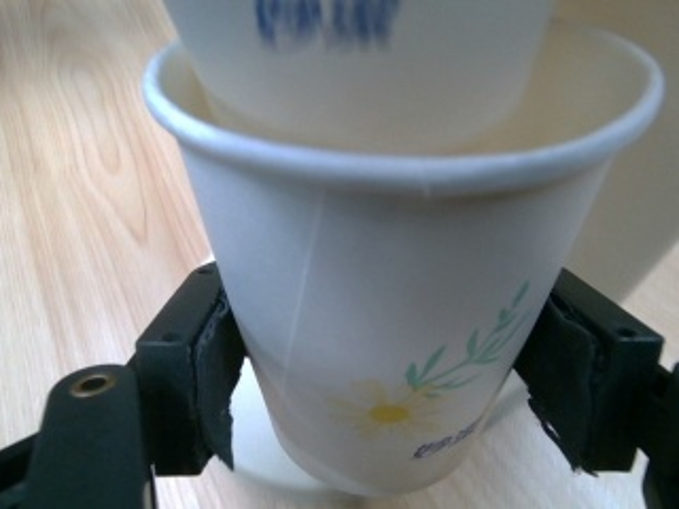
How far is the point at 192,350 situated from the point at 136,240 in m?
0.134

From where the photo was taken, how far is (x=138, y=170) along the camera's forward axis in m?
0.210

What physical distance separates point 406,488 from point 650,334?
0.055 metres

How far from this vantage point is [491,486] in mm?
128

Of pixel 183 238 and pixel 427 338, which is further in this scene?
pixel 183 238

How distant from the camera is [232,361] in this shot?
0.276 feet

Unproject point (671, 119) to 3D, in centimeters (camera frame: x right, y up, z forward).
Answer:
(6.0, 2.4, 8.3)

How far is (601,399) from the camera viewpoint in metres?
0.070

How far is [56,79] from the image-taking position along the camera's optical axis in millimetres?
257

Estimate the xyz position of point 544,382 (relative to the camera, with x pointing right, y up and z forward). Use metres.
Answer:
(0.037, -0.024, 0.084)

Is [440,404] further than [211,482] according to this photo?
No

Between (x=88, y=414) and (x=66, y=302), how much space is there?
0.132 meters

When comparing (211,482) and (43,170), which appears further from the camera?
(43,170)

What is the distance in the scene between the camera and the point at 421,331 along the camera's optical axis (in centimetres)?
5.8

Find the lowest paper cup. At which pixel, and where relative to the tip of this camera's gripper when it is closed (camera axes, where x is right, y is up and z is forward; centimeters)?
(395, 319), offset (-0.1, 0.1, -5.7)

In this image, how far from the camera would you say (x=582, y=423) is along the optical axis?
0.242ft

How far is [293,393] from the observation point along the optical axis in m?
0.075
